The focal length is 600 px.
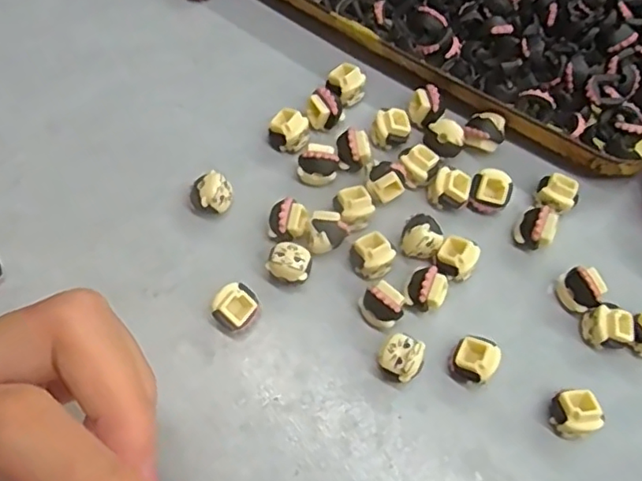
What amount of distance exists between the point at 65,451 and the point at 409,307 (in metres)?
0.140

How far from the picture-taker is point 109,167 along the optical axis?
0.813 ft

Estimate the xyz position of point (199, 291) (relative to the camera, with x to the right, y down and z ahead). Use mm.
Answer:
(-46, 19, 228)

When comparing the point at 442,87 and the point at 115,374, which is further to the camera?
the point at 442,87

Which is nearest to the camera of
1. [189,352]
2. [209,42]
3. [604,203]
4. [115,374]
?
[115,374]

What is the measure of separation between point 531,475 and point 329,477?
0.230 ft

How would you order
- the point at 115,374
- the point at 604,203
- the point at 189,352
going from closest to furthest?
1. the point at 115,374
2. the point at 189,352
3. the point at 604,203

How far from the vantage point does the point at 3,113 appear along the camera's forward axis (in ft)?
0.837

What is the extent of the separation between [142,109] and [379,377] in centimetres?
15.1

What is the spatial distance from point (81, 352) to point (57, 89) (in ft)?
0.545

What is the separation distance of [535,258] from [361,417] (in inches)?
3.74

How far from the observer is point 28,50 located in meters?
0.269

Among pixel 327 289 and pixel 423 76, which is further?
pixel 423 76

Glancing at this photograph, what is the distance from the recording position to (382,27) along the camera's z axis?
0.265 m

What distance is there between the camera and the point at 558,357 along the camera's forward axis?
22.5 centimetres

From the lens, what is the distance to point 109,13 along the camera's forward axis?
279mm

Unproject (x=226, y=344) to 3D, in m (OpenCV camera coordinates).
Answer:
(-0.034, 0.038, 0.219)

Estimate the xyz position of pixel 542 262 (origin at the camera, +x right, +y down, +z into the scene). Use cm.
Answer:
(8.8, 0.9, 24.0)

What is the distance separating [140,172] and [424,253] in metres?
0.120

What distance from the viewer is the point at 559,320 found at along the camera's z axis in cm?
23.1

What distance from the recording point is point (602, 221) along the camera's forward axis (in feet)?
0.812

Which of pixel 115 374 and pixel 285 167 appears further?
pixel 285 167

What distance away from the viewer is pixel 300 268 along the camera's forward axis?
219 millimetres
